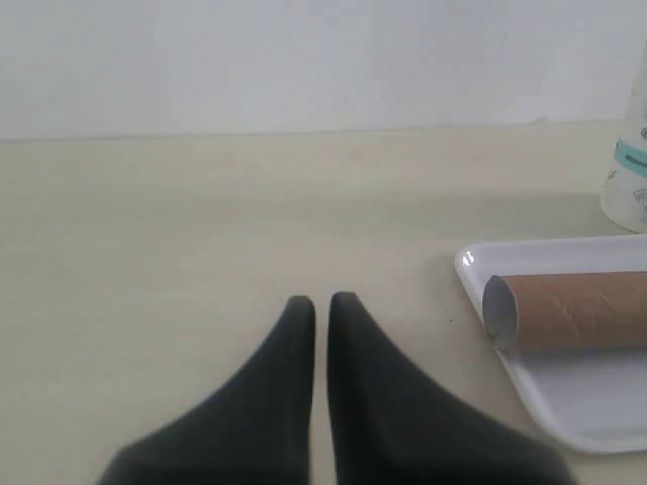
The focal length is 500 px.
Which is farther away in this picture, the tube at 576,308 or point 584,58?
Point 584,58.
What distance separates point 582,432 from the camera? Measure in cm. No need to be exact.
Around 29 cm.
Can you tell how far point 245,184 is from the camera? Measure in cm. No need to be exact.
Around 54 cm.
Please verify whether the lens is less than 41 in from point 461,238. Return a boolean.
True
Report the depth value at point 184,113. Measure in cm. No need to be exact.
Around 64 cm.
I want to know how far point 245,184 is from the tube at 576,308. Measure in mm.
Around 351 mm.
